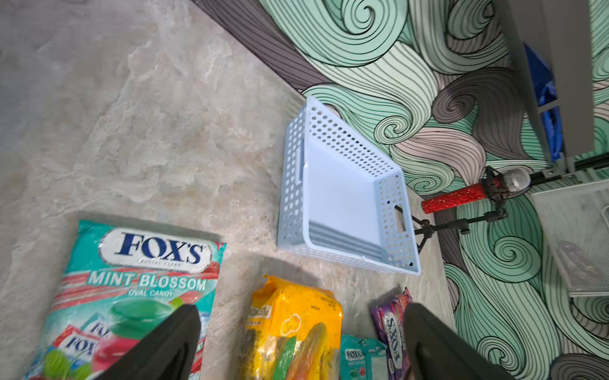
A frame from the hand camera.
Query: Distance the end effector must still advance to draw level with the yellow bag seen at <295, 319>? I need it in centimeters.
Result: around 10.7 cm
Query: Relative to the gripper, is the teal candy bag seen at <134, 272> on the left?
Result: yes
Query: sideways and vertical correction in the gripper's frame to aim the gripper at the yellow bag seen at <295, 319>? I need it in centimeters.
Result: 0.7 cm to the left, 16.2 cm down
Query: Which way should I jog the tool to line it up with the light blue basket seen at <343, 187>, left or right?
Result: right
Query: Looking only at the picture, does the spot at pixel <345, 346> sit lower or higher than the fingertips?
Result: lower
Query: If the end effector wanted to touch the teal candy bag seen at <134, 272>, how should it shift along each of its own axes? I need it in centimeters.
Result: 15.8 cm to the left, 6.6 cm down, 8.6 cm forward
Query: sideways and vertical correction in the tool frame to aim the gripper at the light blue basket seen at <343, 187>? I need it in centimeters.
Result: 10.1 cm to the right, 12.9 cm down
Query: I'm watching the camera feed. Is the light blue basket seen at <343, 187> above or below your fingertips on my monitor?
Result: above
